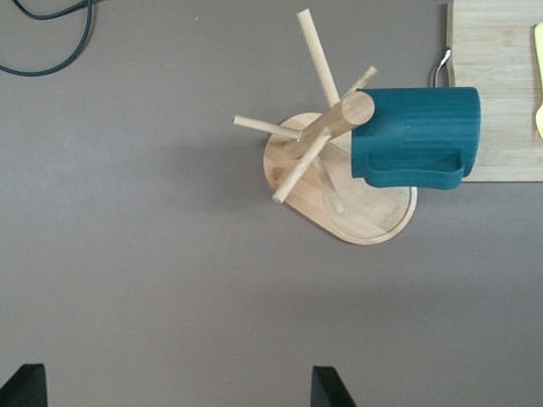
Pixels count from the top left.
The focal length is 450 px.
(1) would the dark teal cup be more than 6in across
Solution: No
(2) For this image, determine the depth of the dark teal cup.
Solution: 13.9in
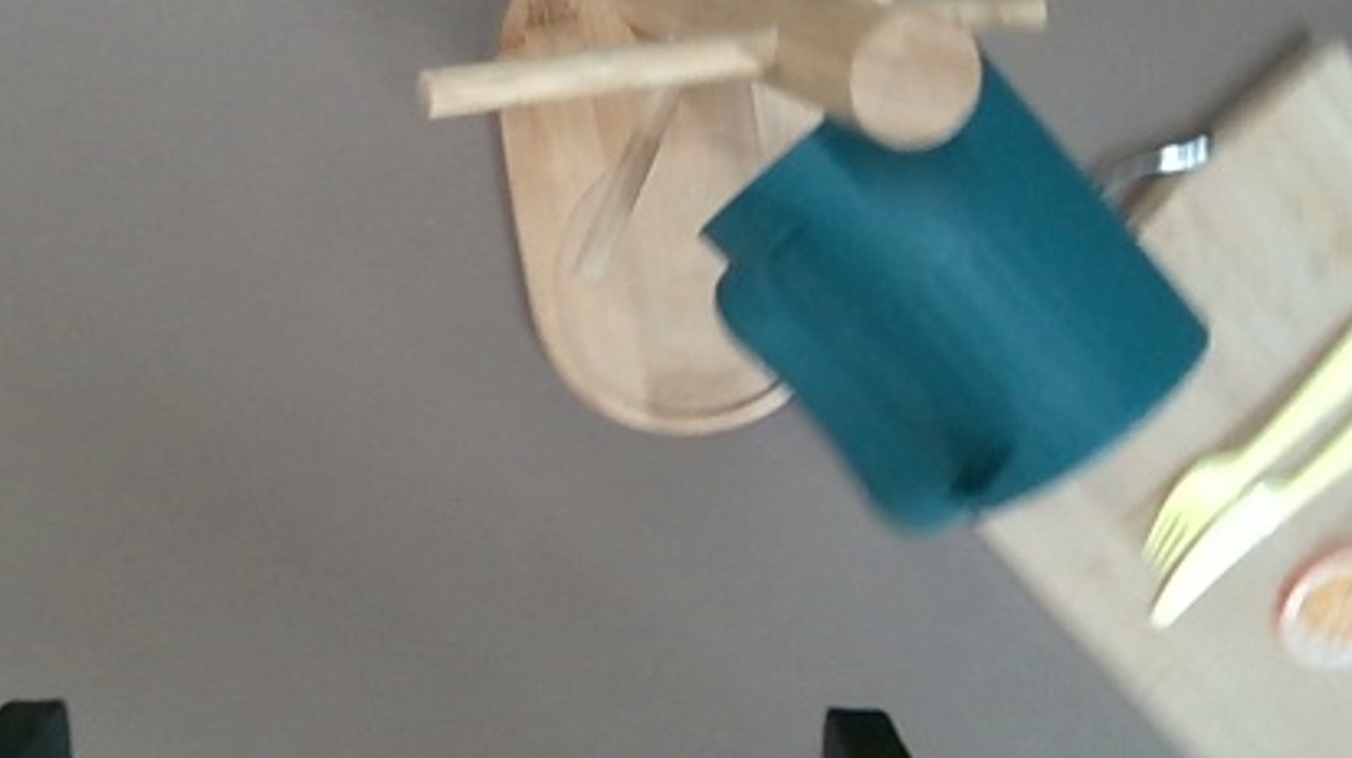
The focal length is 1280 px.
(3) For this image, determine the depth of the dark teal cup.
Solution: 10.5in
